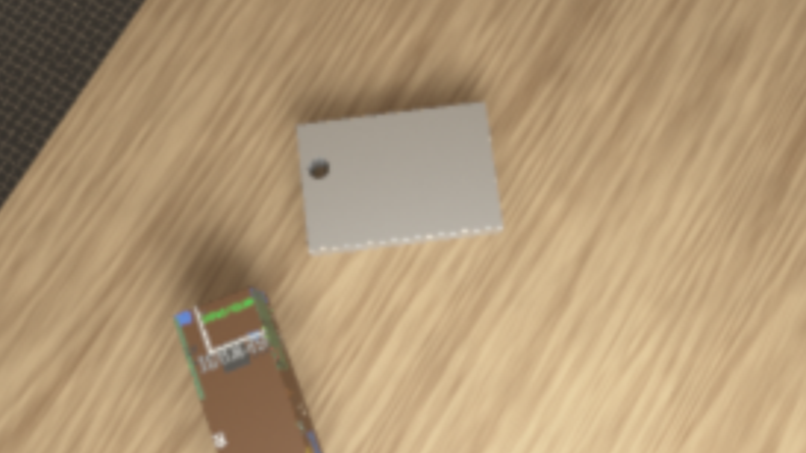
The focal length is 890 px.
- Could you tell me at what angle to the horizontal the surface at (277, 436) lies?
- 0°
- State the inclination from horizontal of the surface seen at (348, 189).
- 0°
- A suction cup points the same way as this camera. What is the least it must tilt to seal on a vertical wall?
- 80°
